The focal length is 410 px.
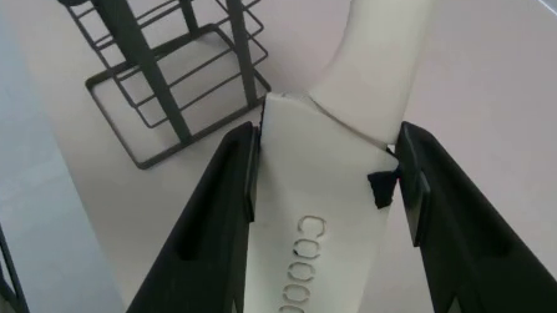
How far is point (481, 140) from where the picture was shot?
1.238 feet

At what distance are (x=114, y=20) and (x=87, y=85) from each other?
0.18m

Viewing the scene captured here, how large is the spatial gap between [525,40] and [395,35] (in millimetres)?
411

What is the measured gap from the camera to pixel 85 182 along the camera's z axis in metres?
0.37

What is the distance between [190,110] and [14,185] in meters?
0.98

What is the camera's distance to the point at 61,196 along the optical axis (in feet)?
3.67

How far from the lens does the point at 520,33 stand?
42.8 centimetres

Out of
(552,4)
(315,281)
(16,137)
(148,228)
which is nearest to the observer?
(315,281)

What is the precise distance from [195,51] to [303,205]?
0.34 metres

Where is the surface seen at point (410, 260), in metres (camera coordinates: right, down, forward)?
(0.109, 0.086, 0.334)

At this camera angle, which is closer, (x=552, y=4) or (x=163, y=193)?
(x=163, y=193)

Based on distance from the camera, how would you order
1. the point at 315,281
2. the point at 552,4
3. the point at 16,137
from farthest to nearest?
the point at 16,137
the point at 552,4
the point at 315,281

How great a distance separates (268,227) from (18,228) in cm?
117.5

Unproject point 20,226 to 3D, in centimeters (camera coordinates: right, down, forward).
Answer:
(-66.4, 18.0, 108.7)

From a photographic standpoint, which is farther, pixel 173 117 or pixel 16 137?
pixel 16 137

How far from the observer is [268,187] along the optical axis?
122 mm

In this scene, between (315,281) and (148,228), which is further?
(148,228)

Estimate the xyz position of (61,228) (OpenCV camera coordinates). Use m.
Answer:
(-0.565, 0.189, 1.097)

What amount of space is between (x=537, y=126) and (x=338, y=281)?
349 mm

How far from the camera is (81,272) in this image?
1049mm

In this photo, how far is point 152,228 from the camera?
35.3 centimetres

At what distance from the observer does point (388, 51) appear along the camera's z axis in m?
0.10

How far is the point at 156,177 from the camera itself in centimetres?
37.1
